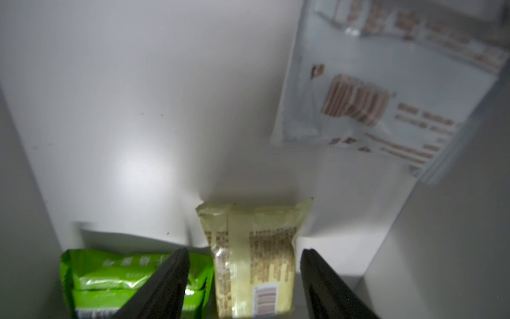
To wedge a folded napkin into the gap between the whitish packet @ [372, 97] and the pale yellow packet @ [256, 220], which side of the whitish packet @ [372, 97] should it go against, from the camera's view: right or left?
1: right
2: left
2
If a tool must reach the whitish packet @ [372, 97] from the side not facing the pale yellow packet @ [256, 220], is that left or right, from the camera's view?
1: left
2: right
2
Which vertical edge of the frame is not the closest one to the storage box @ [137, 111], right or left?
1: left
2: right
2
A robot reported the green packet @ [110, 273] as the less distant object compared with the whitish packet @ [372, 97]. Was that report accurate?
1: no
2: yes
1
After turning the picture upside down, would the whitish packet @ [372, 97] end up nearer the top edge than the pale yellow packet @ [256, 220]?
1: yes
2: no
2
